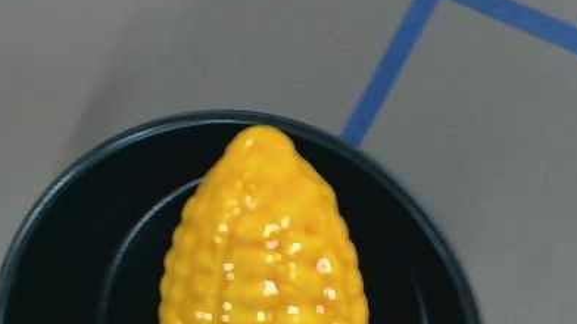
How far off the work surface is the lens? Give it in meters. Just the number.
0.314

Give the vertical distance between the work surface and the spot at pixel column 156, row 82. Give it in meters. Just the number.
0.000

